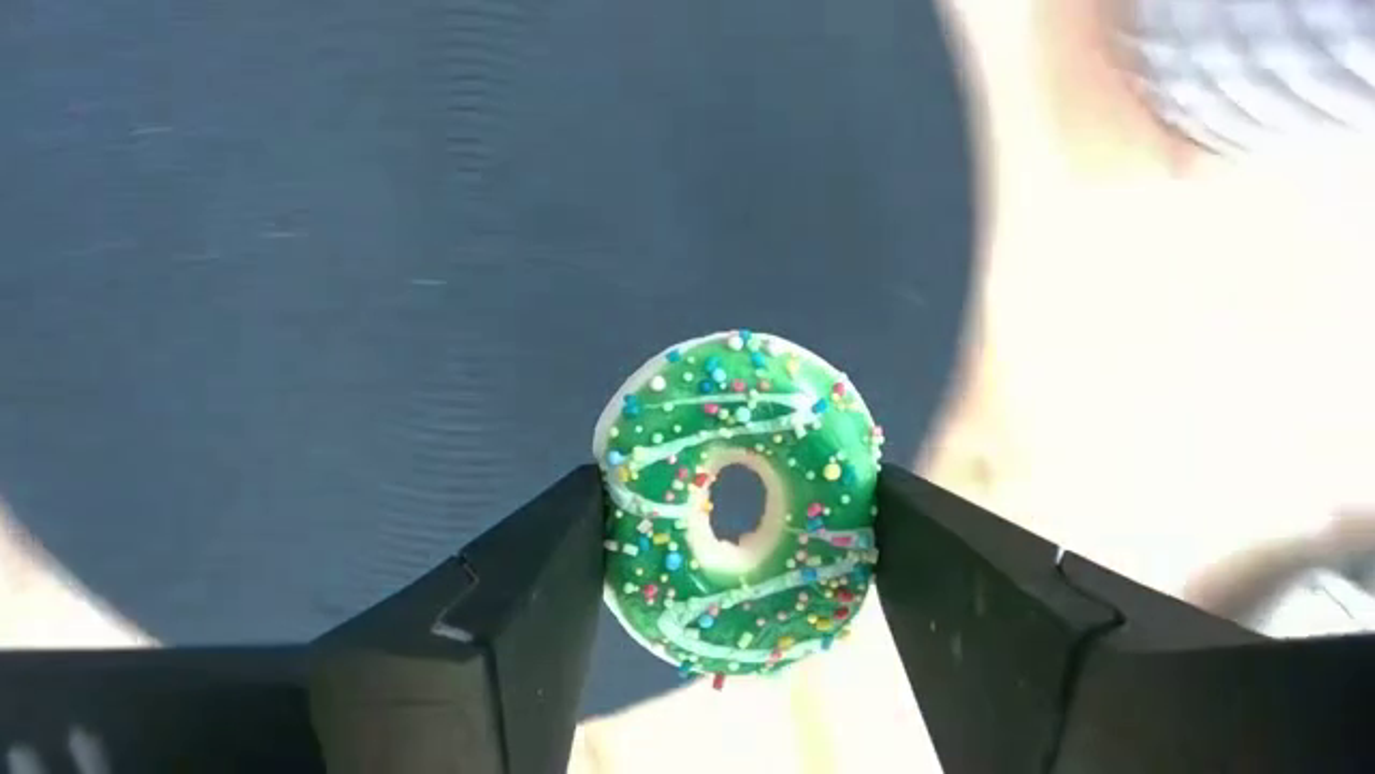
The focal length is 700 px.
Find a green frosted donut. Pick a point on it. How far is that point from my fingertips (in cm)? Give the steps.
Where the fingertips would meet: pixel (751, 502), depth ≈ 10.9 cm
Green frosted donut: pixel (737, 400), depth ≈ 9.7 cm
Ahead = object depth - fingertip depth = 9.7 - 10.9 = -1.2 cm
Right of the fingertips ≈ -0.3 cm
Down from the fingertips ≈ -1.6 cm
Distance = sqrt(ahead^2 + right^2 + down^2) = sqrt((-1.2)^2 + (-0.3)^2 + (-1.6)^2) = 2.0 cm
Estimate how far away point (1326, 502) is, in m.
0.29
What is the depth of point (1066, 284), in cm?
26.8
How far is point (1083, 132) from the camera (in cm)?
26.2
